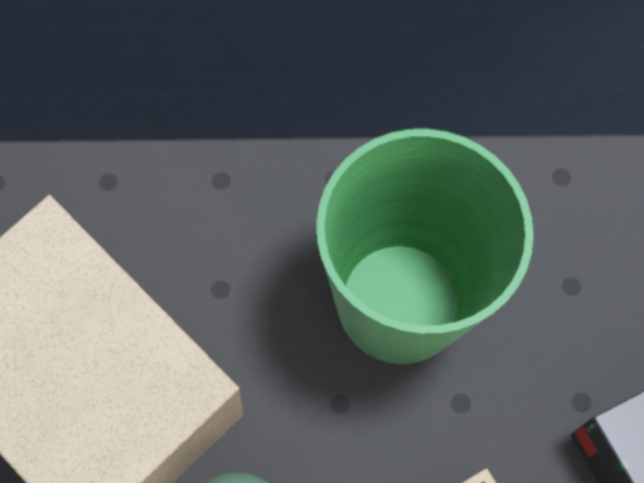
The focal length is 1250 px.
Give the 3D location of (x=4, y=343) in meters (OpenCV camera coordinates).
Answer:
(-0.134, 0.043, 0.525)

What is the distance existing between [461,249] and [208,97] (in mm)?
488

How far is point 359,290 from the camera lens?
597 mm

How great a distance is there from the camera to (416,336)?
1.616ft

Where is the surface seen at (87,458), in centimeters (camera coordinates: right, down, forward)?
(-9.6, 8.9, 51.1)

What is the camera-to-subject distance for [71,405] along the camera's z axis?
1.698 ft

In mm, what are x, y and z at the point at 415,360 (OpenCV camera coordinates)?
(43, 54, 578)

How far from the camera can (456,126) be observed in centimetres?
108.9

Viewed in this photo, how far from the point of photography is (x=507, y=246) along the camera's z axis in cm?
52.1

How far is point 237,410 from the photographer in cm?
55.9

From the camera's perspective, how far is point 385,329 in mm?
496

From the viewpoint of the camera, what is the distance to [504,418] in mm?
584

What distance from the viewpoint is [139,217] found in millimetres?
610
